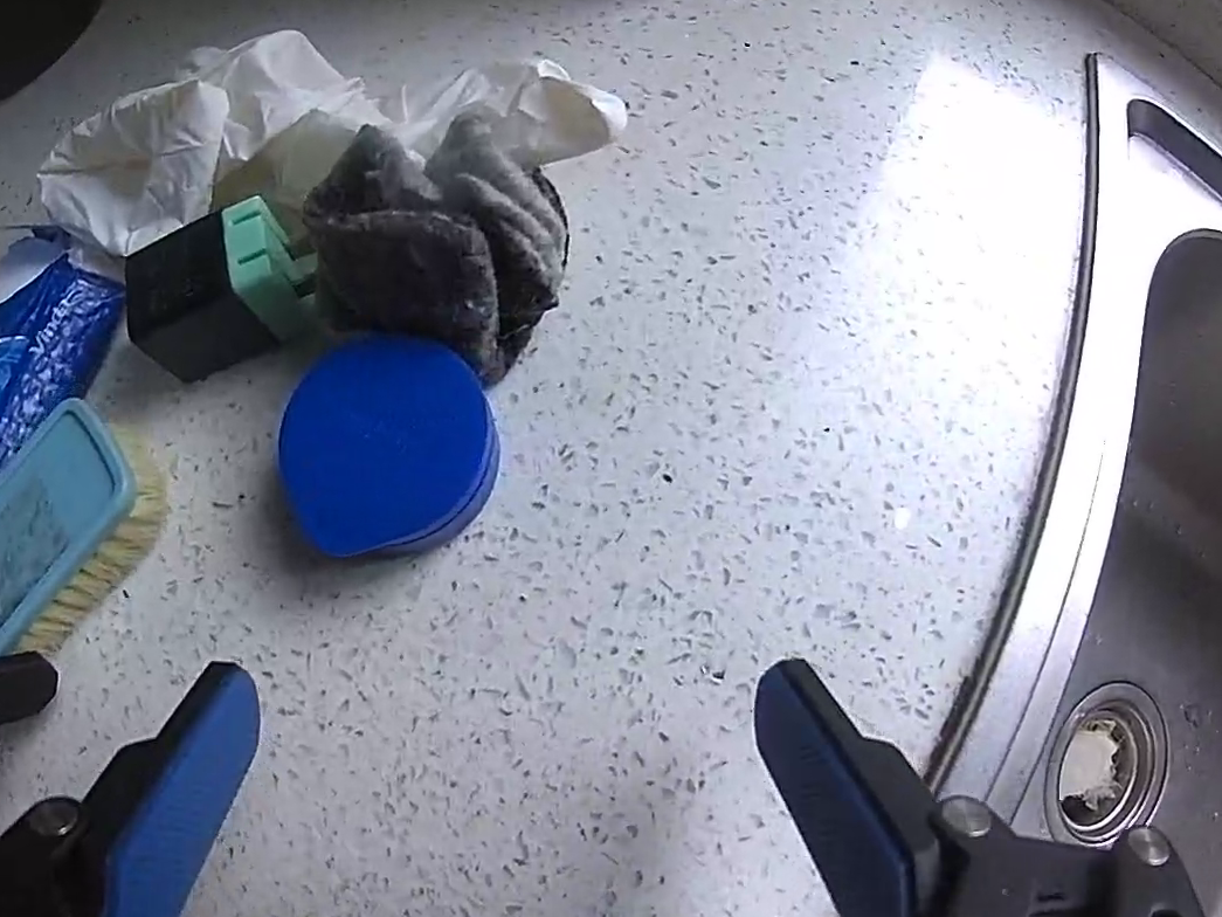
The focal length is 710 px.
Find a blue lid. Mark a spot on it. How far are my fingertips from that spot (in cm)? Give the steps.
Where the fingertips would meet: pixel (513, 670), depth ≈ 12.9 cm
Blue lid: pixel (387, 431), depth ≈ 13.9 cm
Forward = object depth − fingertip depth = 13.9 − 12.9 = 1.0 cm
Right of the fingertips ≈ -2.5 cm
Down from the fingertips ≈ -4.5 cm
Straight-line distance = √(forward² + right² + down²) = √(1.0² + (-2.5)² + (-4.5)²) = 5.2 cm
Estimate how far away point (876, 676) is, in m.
0.13
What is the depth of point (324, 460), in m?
0.14
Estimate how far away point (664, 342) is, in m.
0.16
